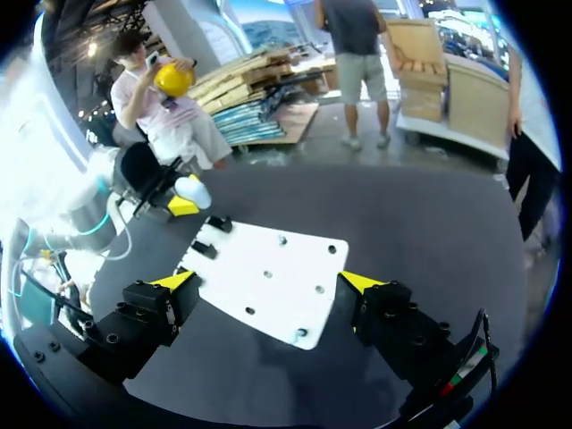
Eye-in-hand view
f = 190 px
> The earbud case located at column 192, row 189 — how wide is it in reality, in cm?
3.0
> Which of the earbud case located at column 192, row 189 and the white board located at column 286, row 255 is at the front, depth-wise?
earbud case
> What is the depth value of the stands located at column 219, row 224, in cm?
35.6
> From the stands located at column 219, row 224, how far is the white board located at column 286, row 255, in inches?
5.9
